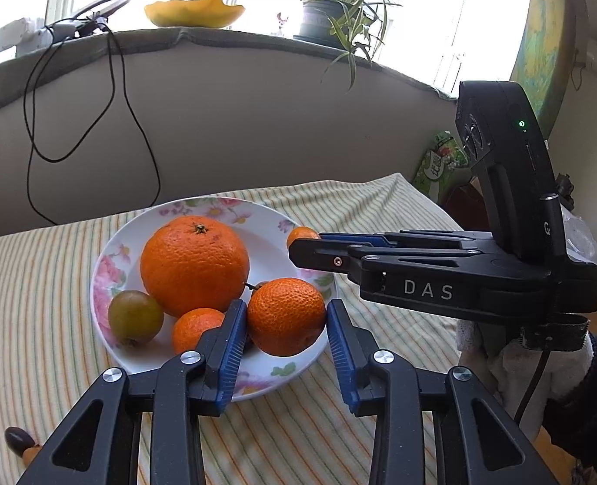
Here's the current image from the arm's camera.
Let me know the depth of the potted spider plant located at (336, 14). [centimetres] 33.5 centimeters or so.
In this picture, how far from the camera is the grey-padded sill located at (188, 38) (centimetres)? 28.8 centimeters.
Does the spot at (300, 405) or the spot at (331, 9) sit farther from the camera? The spot at (331, 9) is deeper.
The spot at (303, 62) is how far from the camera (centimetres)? I'd estimate 40.6 centimeters.
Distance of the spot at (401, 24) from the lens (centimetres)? Looks like 112.4 centimeters.
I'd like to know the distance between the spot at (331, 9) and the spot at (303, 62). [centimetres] The distance is about 11.9 centimeters.
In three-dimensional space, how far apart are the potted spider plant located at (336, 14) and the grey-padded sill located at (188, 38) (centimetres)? That's roughly 25.1 centimeters.
